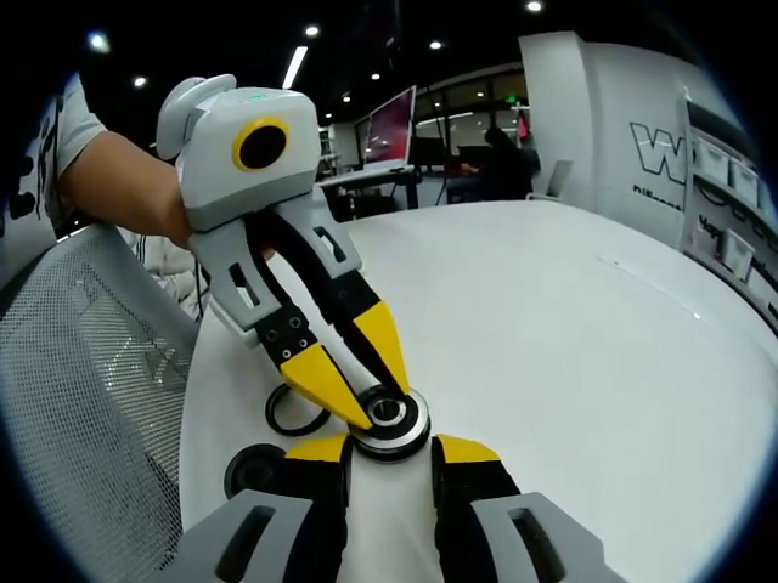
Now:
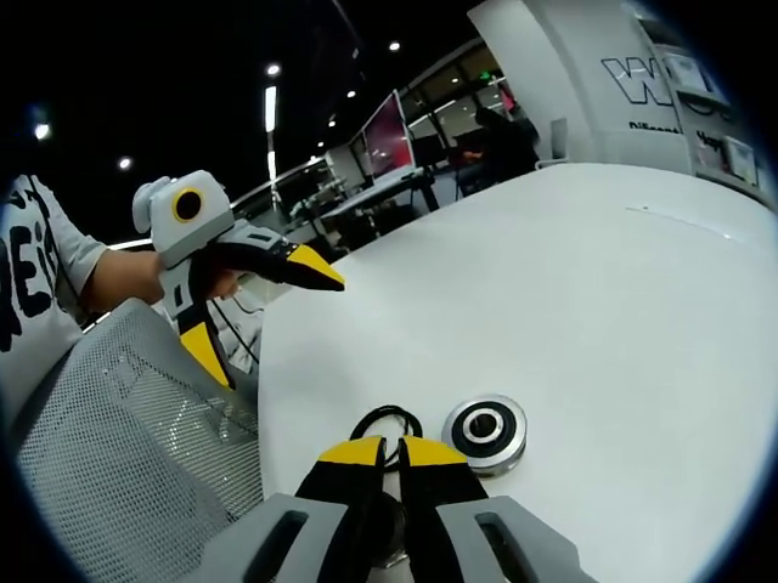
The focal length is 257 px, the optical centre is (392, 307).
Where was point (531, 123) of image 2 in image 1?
[538, 156]
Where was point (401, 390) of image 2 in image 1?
hidden
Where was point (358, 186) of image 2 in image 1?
[350, 166]
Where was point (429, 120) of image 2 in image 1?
[439, 124]
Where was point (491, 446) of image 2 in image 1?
[393, 430]
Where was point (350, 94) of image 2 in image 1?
[374, 76]
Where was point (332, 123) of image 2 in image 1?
[347, 98]
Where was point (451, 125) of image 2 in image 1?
[460, 135]
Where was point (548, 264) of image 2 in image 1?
[500, 286]
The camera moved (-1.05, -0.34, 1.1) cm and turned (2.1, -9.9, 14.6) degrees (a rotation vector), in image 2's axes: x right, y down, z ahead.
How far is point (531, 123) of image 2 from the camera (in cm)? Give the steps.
Match in image 1: (538, 156)
Lens distortion: too large to triangulate
Depth by eye ≈ 153.2 cm
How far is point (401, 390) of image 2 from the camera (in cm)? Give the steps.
Match in image 1: hidden, so can't triangulate
Depth by eye ≈ 17.3 cm
